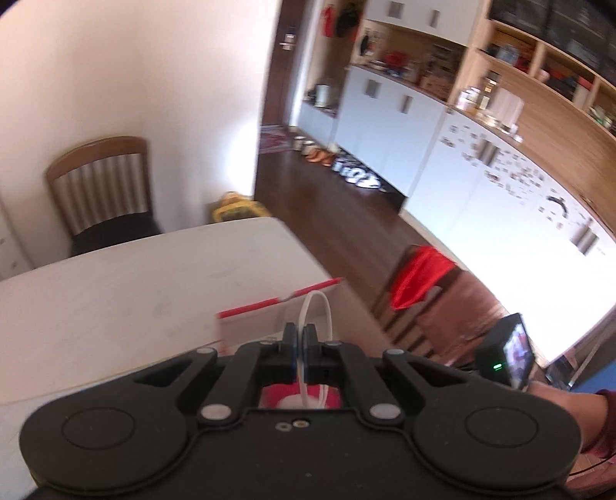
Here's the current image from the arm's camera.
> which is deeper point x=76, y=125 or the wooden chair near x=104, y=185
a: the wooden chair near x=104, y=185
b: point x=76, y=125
a
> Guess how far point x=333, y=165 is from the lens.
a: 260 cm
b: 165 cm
a
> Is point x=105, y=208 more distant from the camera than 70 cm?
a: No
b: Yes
b
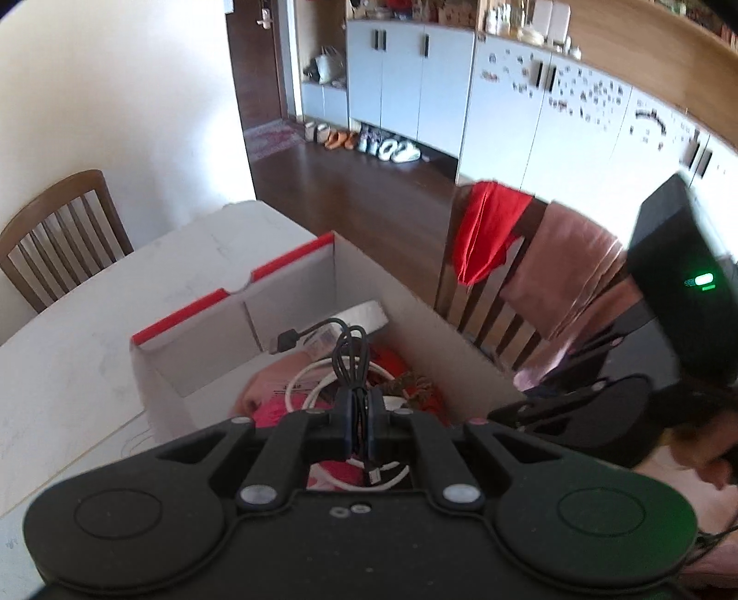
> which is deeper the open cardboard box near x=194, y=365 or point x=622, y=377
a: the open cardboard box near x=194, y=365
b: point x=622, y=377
a
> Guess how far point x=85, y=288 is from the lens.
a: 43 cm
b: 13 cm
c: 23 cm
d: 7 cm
a
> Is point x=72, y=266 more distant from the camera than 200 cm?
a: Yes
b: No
b
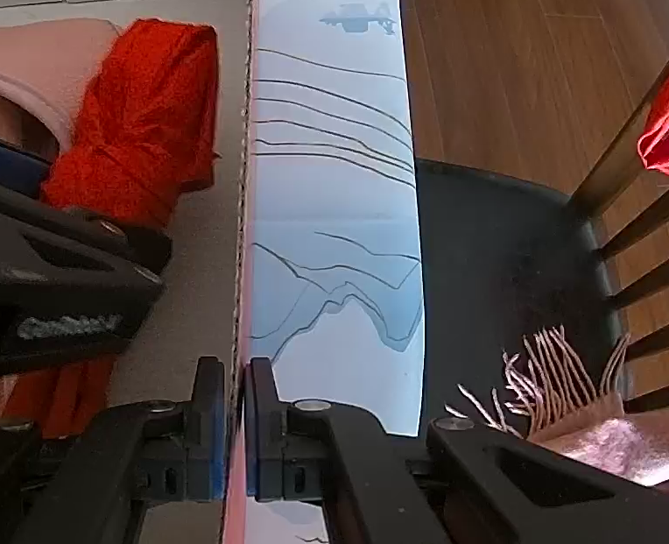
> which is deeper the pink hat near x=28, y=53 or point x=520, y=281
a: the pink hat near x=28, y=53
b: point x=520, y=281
b
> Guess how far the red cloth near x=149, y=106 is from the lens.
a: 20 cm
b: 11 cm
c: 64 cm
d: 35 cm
a
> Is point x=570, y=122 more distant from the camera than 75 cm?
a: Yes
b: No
a
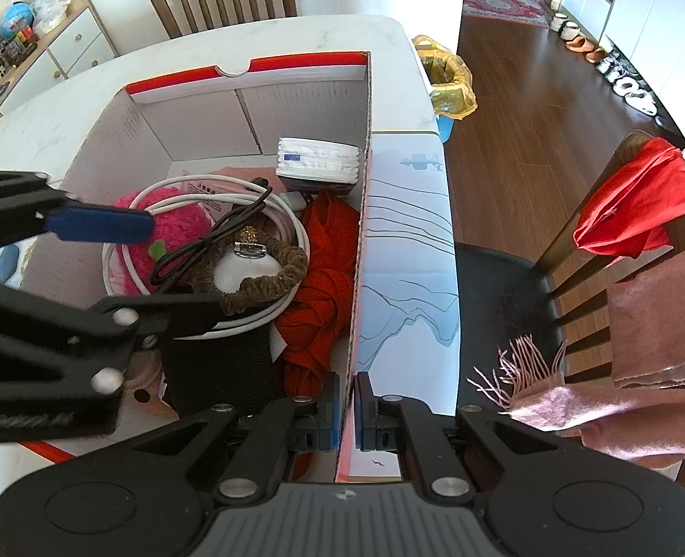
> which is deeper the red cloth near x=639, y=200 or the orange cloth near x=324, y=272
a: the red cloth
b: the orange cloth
a
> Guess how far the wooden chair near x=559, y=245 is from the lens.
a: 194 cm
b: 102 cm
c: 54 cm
c
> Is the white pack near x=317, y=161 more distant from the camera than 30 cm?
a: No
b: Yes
a
